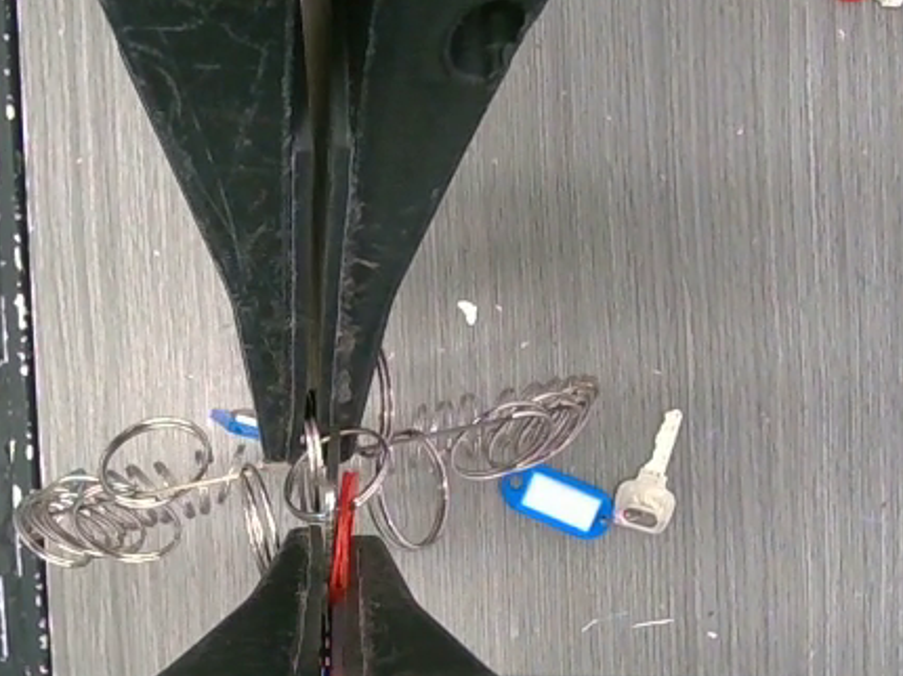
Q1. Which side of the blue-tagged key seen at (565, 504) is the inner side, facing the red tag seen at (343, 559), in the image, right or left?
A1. left

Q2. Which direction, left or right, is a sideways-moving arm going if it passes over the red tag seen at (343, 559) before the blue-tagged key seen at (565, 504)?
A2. right

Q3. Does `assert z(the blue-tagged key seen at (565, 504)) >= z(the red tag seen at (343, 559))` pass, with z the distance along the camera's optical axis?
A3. yes

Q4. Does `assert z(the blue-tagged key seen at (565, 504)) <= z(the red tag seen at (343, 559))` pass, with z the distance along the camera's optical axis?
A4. no

